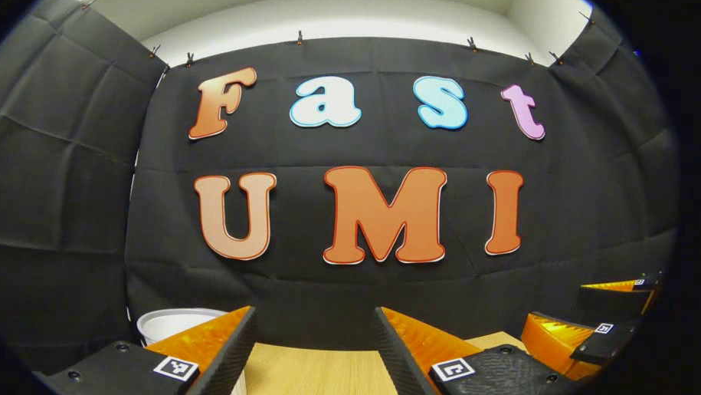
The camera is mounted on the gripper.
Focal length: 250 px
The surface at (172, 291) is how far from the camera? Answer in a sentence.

As far as I can tell, the surface at (172, 291) is 71.8 cm from the camera.

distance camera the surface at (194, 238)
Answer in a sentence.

The distance between the lens and the surface at (194, 238) is 76.4 cm.

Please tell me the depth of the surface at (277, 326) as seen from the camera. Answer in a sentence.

As far as I can tell, the surface at (277, 326) is 71.2 cm from the camera.

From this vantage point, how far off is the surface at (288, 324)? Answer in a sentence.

The surface at (288, 324) has a depth from the camera of 71.4 cm.

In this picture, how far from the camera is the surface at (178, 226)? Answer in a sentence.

From the viewpoint of this photo, the surface at (178, 226) is 76.7 cm away.

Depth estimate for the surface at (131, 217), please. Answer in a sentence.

The depth of the surface at (131, 217) is 75.5 cm.

